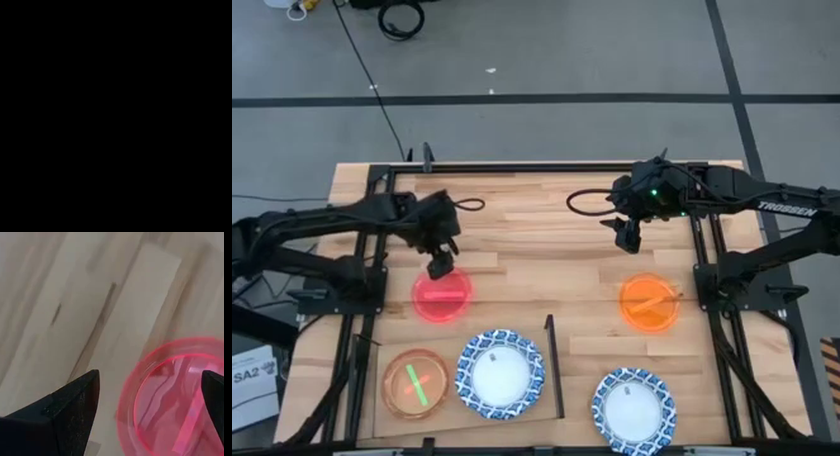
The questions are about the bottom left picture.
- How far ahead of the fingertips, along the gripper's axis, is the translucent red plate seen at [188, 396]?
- Close to 79mm.
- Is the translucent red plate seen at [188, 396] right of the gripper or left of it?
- Right, that's it.
